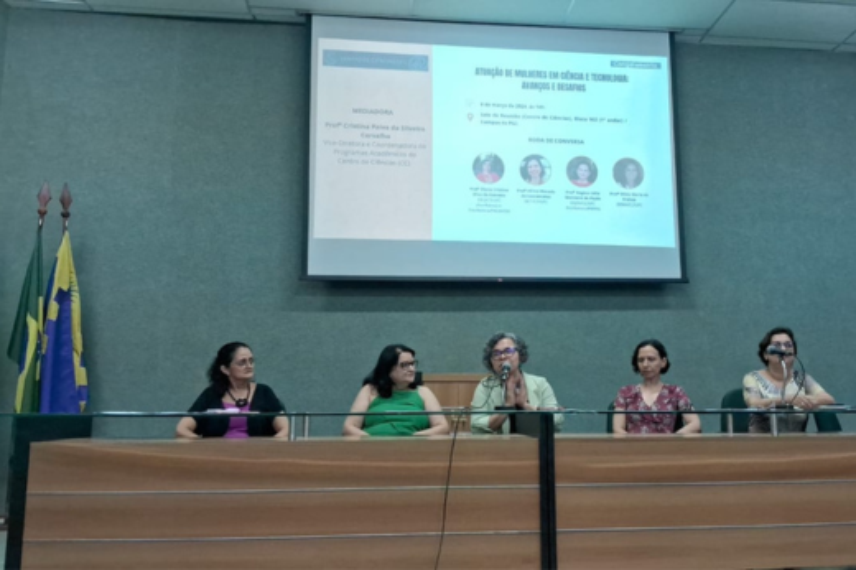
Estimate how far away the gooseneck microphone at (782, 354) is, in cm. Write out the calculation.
Edge pixels: (772, 342), (792, 405)
True size parallel to the image plane ≈ 24.9 cm
Apparent size = sqrt((792 - 772)^2 + (405 - 342)^2) = 66 px
Focal length ≈ 700 px
Depth = focal length * true size / apparent size = 700 * 24.9 / 66 = 264.1 cm
